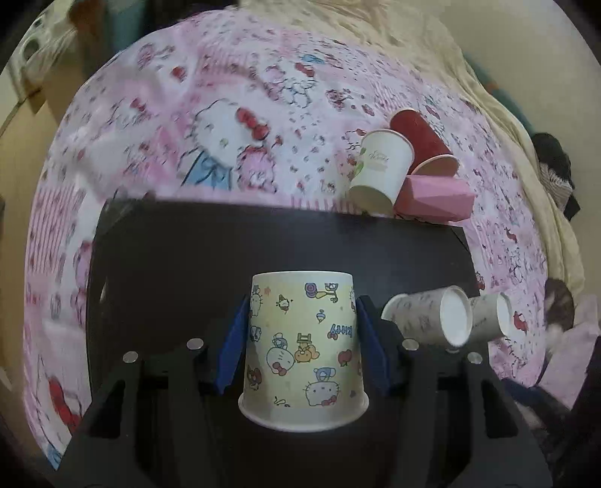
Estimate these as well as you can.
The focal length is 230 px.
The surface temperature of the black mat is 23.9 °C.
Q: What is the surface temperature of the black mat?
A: The black mat's surface temperature is 23.9 °C.
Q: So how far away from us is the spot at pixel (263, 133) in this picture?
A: 25.4 centimetres.
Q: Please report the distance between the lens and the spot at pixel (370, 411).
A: The spot at pixel (370, 411) sits about 17.2 centimetres away.
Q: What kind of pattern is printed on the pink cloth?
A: Hello Kitty cartoon characters
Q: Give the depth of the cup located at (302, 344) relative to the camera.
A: Maybe 8.7 centimetres.
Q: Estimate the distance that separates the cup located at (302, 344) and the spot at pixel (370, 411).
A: Estimated: 16.5 centimetres.
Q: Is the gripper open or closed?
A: Closed around a cup
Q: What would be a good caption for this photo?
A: A gripper holds a pale yellow cartoon-print cup over a black surface, with other cups lying nearby.
